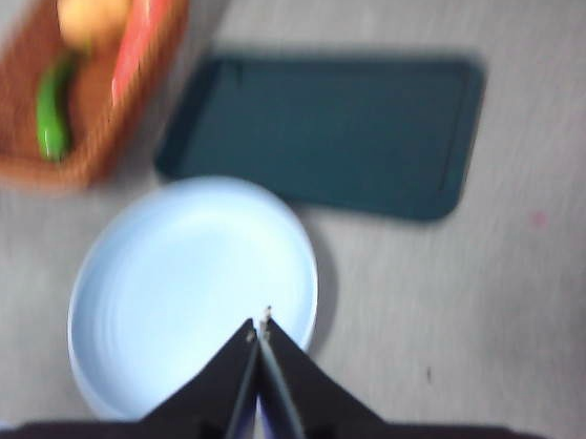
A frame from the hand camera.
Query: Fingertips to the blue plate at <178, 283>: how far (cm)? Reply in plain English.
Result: Straight-line range from the fingertips to the blue plate at <178, 283>: 27.7 cm.
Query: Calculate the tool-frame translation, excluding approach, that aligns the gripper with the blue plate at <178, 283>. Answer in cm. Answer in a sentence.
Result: The sideways and vertical offset from the gripper's axis to the blue plate at <178, 283> is 6.8 cm to the left and 10.4 cm down.
